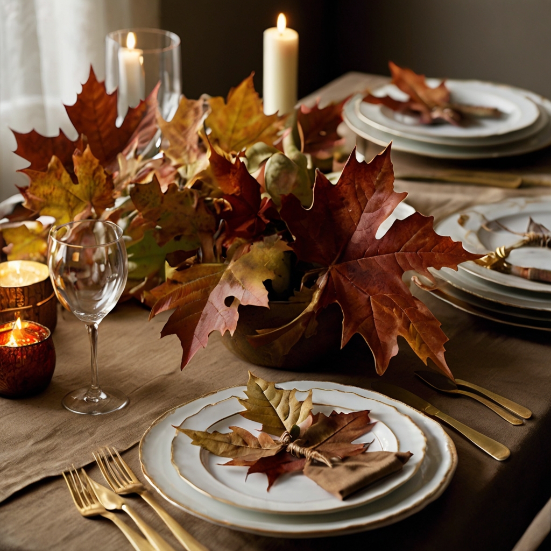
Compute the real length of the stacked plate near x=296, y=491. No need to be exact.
My estimate is 268 mm.
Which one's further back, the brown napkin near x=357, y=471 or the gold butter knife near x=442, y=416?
That's the gold butter knife.
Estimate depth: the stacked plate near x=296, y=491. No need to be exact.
About 900 mm.
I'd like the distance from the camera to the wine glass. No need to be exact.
1014 mm from the camera.
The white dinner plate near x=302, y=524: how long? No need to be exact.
I'd guess 258 mm.
